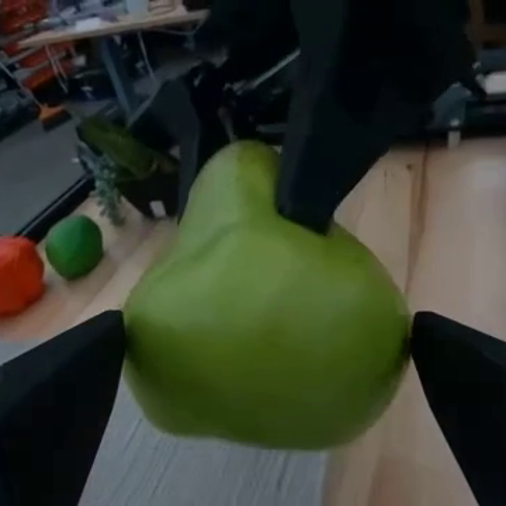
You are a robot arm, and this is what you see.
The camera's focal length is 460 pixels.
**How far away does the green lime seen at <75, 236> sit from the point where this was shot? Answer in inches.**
16.6 in

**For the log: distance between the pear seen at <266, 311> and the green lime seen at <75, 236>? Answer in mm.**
363 mm

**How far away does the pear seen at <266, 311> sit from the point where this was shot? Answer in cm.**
9.6 cm

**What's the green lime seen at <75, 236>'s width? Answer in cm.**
5.7 cm

